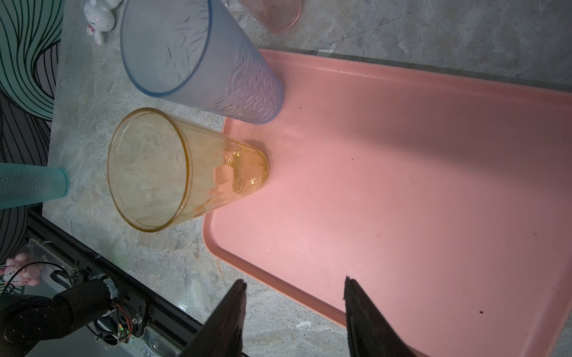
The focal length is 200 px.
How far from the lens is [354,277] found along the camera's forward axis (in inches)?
9.22

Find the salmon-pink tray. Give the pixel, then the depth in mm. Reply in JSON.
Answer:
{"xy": [402, 185], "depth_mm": 215}

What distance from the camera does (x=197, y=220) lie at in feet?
1.018

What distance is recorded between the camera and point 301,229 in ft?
0.829

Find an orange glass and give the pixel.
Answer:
[185, 167]

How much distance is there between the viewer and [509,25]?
0.607 ft

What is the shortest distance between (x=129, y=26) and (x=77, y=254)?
474mm

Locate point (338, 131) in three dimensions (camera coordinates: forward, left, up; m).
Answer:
(0.235, -0.052, 0.049)

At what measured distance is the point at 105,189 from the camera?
1.242 feet

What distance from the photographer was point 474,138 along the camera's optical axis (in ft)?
0.634

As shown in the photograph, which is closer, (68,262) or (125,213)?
(125,213)

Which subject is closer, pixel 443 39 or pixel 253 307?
pixel 443 39

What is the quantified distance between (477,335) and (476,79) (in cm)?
23.1

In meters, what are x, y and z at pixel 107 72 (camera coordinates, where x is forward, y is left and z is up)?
(0.366, 0.340, 0.176)

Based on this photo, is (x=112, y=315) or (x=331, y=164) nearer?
(x=331, y=164)

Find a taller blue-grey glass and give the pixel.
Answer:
[198, 62]

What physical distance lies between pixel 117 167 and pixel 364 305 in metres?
0.190

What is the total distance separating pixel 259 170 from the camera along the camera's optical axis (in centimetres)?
23.8

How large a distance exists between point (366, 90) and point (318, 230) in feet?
0.527

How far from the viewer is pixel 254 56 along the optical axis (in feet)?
0.581
